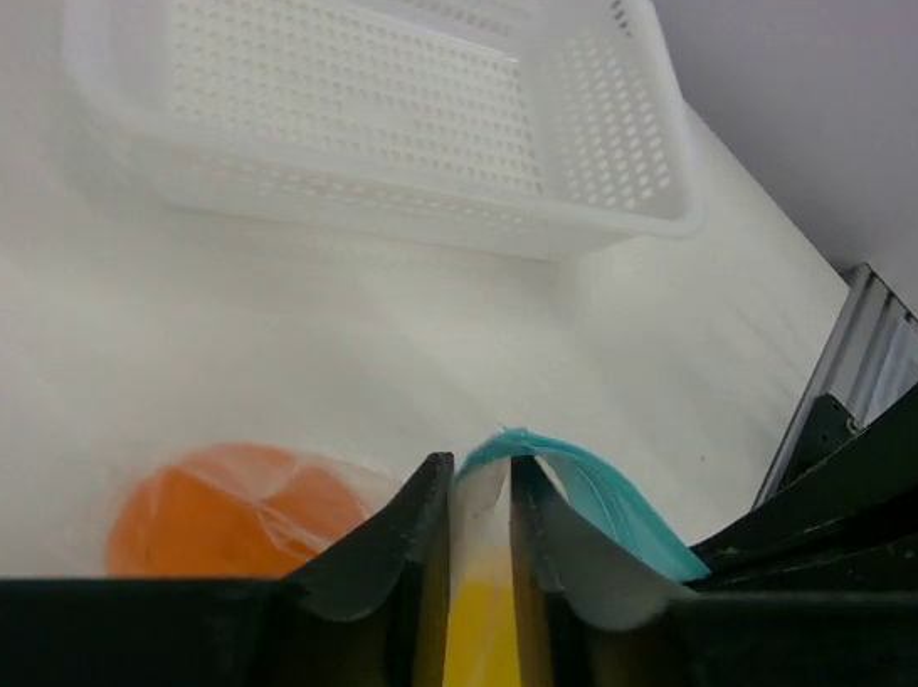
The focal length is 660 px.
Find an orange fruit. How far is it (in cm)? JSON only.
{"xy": [241, 509], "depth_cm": 31.4}
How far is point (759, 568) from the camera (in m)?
0.17
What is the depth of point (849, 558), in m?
0.14
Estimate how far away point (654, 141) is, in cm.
43.5
